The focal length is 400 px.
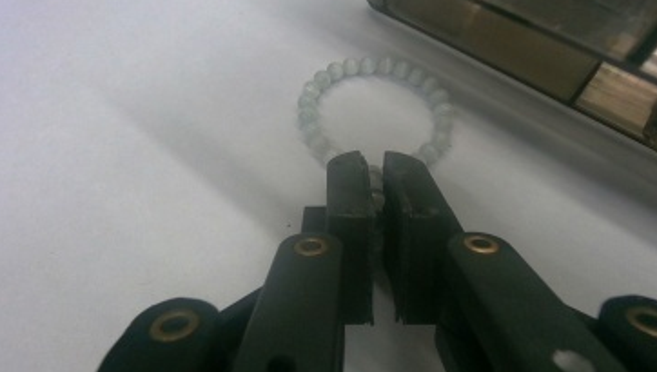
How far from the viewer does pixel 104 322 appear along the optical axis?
0.339 ft

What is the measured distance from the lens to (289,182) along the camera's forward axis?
118 millimetres

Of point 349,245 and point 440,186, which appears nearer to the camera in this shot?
point 349,245

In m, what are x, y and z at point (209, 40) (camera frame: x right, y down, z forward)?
(-0.044, -0.053, 0.147)

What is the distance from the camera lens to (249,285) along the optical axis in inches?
4.13

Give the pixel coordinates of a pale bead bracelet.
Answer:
(374,107)

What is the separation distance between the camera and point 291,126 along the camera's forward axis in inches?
5.01

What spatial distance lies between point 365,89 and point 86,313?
104mm

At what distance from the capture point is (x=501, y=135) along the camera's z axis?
0.397 feet

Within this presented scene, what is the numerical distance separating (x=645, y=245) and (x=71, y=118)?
17.8cm

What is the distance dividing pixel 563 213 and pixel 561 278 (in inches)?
0.75

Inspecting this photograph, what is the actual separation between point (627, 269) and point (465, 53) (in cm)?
8.3

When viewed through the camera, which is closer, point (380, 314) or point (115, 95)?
point (380, 314)

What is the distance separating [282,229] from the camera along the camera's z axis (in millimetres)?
112

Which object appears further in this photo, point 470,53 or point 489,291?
point 470,53

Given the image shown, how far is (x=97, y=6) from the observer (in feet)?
0.522

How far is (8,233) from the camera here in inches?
4.59

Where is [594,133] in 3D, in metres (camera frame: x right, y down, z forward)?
(0.083, -0.016, 0.119)
